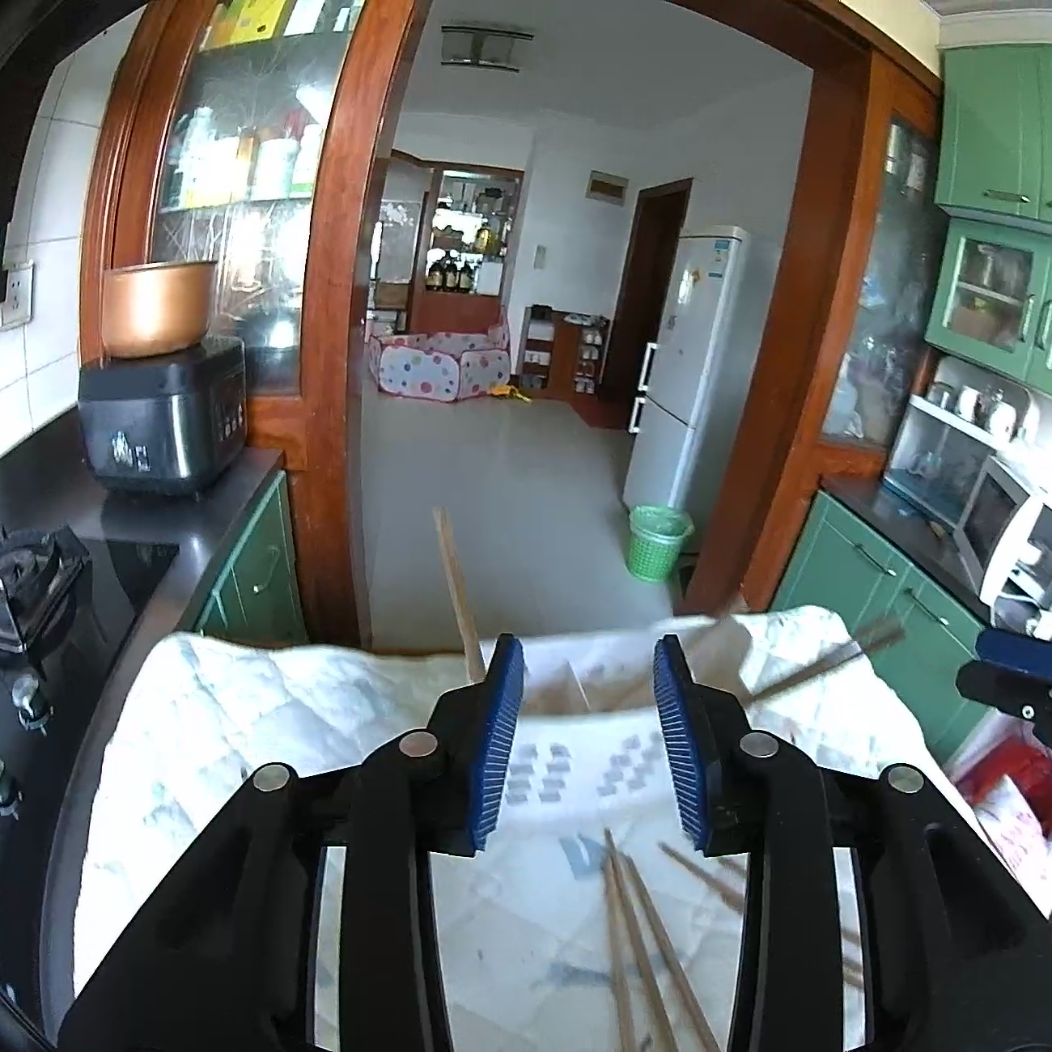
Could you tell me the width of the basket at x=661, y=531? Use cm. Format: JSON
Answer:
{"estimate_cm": 21.3}
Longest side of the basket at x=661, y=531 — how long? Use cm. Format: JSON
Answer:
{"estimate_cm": 31.8}
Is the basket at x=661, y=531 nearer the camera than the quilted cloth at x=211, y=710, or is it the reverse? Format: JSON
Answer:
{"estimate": "quilted cloth"}
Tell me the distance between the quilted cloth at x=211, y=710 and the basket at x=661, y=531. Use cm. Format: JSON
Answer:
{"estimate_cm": 184.4}
